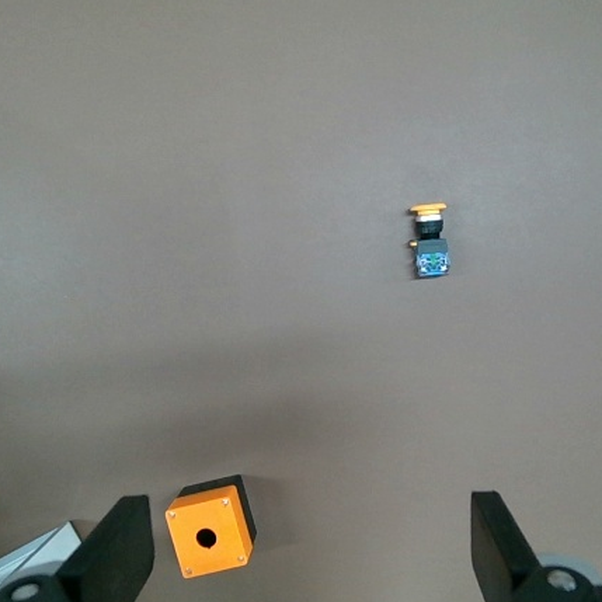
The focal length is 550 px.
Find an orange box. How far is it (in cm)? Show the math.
Position in the image: (208, 519)
Opposite edges: (172, 536), (251, 517)
Size in pixels = √((251 − 172)² + (536 − 517)²) = 81 px
True size ≈ 8.5 cm
Distance = focal length × true size ÷ size in pixels = 550 × 8.5 ÷ 81 = 57.7 cm
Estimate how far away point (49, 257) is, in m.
0.612
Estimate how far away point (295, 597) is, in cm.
64.6
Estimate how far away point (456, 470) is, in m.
0.629
